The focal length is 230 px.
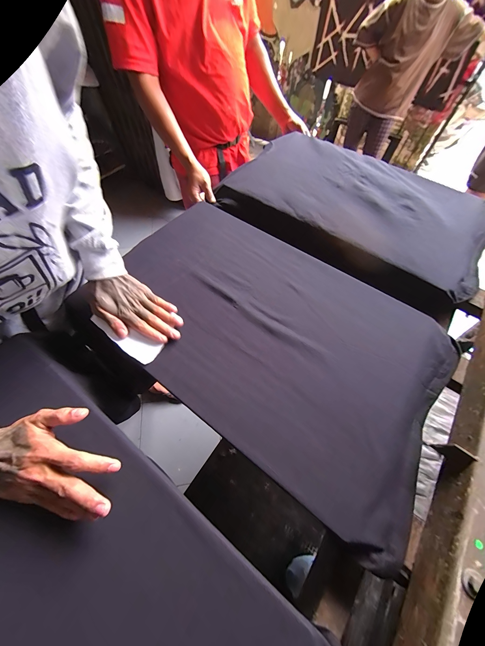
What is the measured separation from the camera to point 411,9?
1239 millimetres

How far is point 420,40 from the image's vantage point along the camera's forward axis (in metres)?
1.228

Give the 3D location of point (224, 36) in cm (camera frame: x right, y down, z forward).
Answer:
(-4.8, -75.9, 60.4)

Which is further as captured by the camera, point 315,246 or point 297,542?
point 297,542

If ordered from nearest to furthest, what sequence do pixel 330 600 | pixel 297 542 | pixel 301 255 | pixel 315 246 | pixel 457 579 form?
pixel 457 579
pixel 330 600
pixel 301 255
pixel 315 246
pixel 297 542

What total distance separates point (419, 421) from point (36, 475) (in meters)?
0.551

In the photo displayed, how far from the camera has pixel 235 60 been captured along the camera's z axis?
2.109 ft

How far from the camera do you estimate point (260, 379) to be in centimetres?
38.1

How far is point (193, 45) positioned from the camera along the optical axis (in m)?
0.580

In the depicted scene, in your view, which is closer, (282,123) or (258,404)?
(258,404)

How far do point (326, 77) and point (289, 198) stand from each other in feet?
7.250

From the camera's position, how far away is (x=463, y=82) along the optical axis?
1.409 m

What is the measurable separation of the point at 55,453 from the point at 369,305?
54.3 cm

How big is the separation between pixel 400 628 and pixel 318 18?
9.774 feet

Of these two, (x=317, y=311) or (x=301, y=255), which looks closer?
(x=317, y=311)

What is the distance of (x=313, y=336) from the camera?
0.421 meters

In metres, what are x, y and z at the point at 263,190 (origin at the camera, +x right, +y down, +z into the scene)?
(0.056, -0.362, 0.620)

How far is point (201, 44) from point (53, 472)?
0.958 metres

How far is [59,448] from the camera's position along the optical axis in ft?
0.948

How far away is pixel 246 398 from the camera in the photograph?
36.6cm

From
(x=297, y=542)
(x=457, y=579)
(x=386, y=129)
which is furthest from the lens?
(x=386, y=129)

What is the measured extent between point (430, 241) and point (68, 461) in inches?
29.92

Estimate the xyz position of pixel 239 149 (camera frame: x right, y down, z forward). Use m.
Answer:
(-0.012, -0.637, 0.839)
